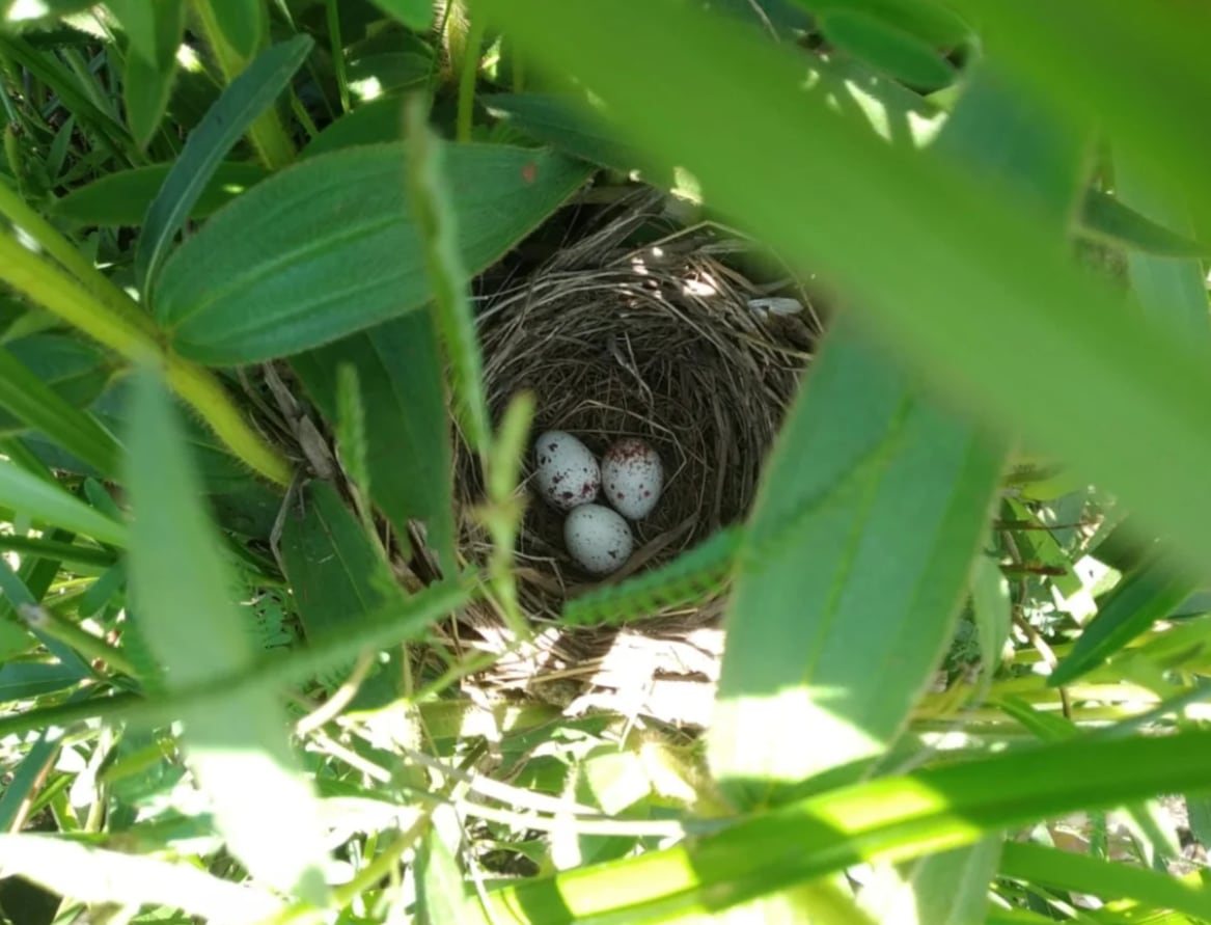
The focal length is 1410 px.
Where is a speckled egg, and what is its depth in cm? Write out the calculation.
Location: (632, 478)
Opposite edges: (628, 438), (637, 519)
Apparent size = √((637 - 628)² + (519 - 438)²) = 81 px
Actual size ≈ 1.8 cm
Depth = focal length · actual size / apparent size = 1410 · 1.8 / 81 = 31.3 cm
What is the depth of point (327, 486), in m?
0.222
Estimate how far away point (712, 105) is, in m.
0.120
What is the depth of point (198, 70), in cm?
22.1
